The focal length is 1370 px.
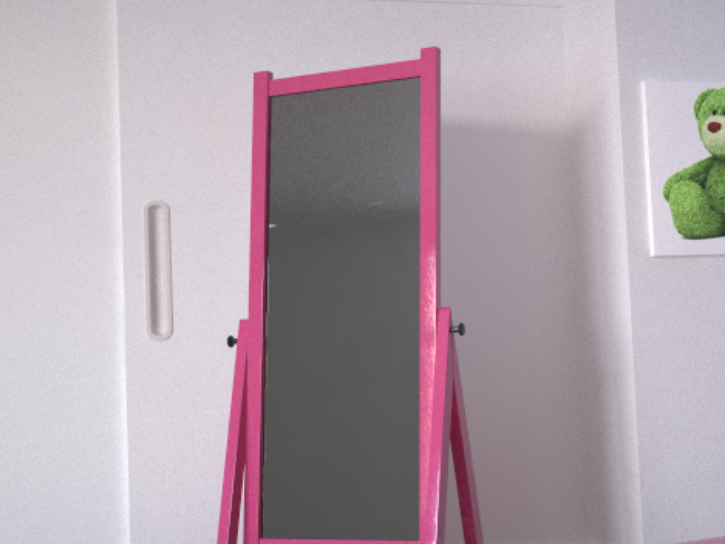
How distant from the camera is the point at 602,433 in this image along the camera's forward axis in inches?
139

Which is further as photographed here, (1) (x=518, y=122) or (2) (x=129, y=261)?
(1) (x=518, y=122)

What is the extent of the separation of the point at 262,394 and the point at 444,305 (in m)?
0.64

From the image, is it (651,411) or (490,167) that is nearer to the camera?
(651,411)

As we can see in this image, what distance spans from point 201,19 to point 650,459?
1.58 m

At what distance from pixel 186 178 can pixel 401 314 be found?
76 centimetres

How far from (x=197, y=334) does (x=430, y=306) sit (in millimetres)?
730

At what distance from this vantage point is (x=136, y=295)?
3452 millimetres

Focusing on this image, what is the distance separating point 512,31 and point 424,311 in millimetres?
1052

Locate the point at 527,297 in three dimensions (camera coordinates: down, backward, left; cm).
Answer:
(7, -367, -45)

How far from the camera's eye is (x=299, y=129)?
3.26m

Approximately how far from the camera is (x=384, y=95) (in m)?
3.16

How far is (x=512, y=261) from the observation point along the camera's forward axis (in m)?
3.66

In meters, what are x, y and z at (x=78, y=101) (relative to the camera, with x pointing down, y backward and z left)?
(-0.42, -3.47, 0.70)

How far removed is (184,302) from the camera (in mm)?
3476

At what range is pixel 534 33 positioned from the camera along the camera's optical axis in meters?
3.72

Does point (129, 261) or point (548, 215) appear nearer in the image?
point (129, 261)

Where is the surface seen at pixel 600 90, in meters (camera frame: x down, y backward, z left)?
(-0.47, -3.49, -0.61)

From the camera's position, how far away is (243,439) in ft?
10.5

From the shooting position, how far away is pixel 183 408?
3456 millimetres

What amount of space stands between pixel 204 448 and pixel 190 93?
0.89 metres
